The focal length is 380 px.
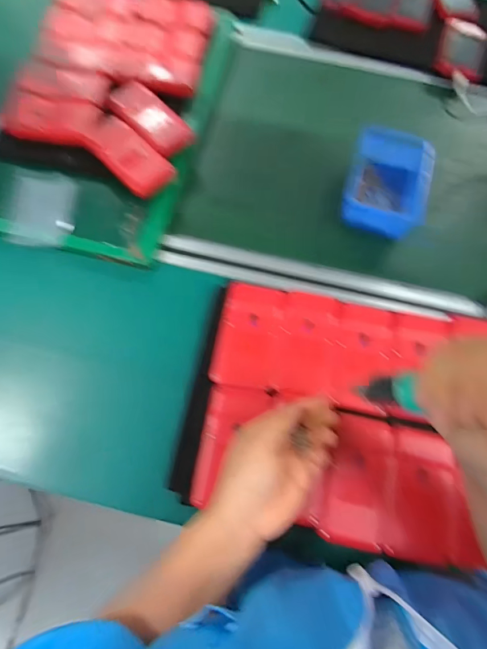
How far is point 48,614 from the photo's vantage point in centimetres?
99.8

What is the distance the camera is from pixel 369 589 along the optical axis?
0.881 ft

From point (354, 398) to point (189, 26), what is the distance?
24.95 inches

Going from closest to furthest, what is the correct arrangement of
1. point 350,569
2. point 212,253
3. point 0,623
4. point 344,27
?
point 350,569 < point 212,253 < point 344,27 < point 0,623

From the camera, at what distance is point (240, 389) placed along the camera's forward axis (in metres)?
0.404

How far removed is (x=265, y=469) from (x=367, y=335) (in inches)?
7.99

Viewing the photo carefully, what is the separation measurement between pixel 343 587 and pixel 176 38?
75.0 cm

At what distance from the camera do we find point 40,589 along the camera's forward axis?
1009mm

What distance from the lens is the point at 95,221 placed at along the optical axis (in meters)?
0.507

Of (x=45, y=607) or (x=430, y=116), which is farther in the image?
(x=45, y=607)

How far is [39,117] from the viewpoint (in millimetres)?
545

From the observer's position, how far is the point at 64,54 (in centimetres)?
58.2

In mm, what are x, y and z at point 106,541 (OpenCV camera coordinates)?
(-374, 593, 1043)

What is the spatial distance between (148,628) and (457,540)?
288mm

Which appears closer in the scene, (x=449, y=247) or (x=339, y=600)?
(x=339, y=600)

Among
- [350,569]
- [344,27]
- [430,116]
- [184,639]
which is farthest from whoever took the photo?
[344,27]

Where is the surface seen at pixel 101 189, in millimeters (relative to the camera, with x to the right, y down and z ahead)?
(-194, -184, 523)

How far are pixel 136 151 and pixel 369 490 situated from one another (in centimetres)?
51.4

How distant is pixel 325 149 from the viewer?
54.3 cm

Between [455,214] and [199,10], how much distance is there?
1.875ft

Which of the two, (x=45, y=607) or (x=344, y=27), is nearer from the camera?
(x=344, y=27)

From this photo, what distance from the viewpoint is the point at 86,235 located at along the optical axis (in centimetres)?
50.6

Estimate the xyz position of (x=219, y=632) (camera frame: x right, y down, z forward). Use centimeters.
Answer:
(-1.6, 20.6, 25.4)
